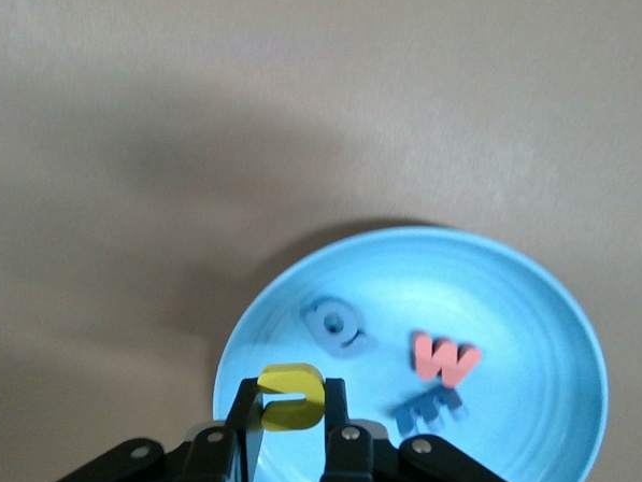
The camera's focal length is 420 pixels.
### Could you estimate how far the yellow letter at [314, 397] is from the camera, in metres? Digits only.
0.144

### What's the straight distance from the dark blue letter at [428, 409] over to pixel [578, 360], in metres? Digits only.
0.079

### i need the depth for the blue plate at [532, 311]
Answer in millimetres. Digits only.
212

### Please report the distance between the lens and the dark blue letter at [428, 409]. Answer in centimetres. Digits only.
22.1

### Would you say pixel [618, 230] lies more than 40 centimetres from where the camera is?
No.

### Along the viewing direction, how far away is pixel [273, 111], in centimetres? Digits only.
20.2

